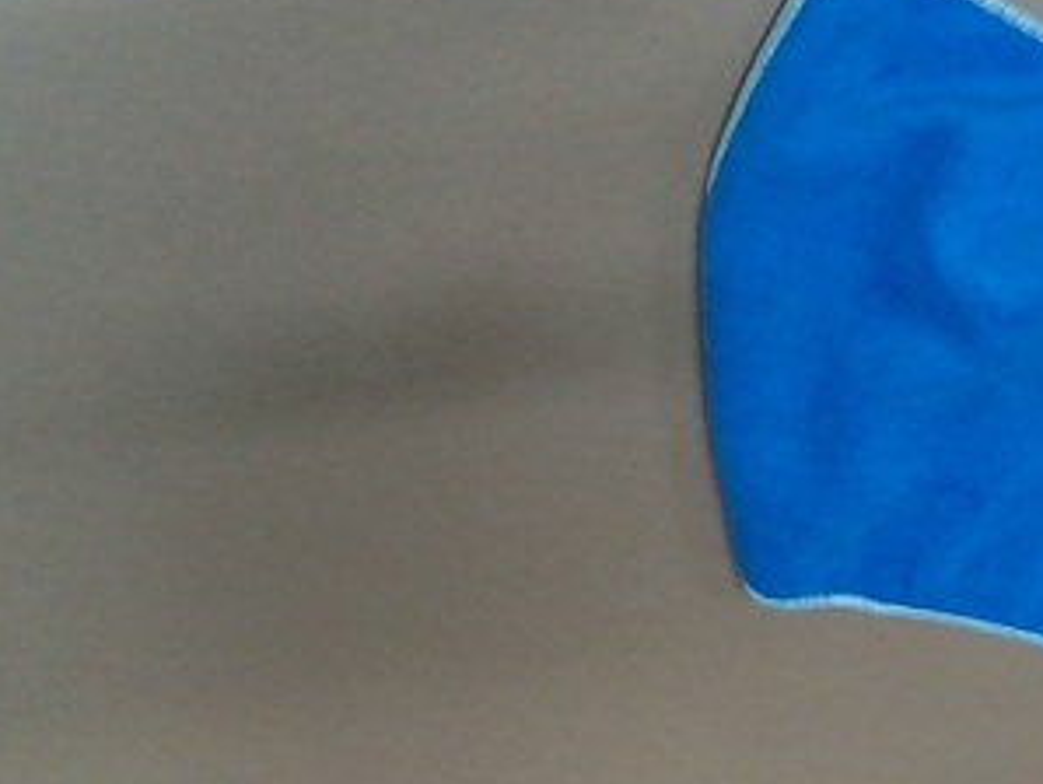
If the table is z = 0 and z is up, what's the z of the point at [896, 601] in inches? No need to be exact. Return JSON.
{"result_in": 0}
